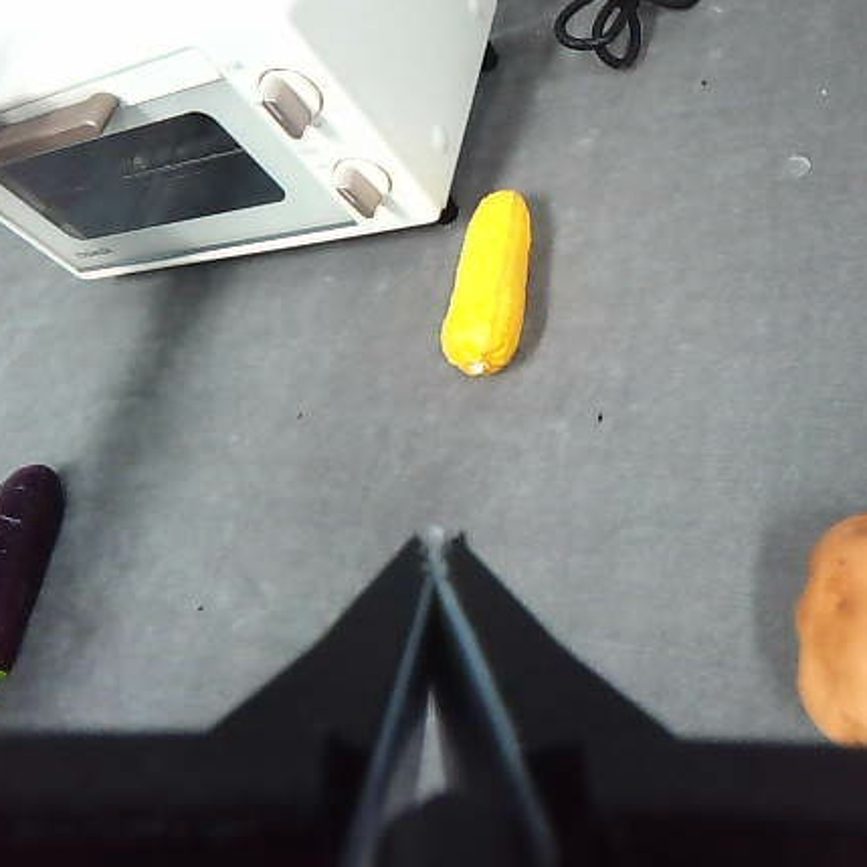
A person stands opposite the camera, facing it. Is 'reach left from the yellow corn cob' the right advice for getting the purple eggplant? No
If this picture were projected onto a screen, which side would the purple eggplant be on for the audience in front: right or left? Left
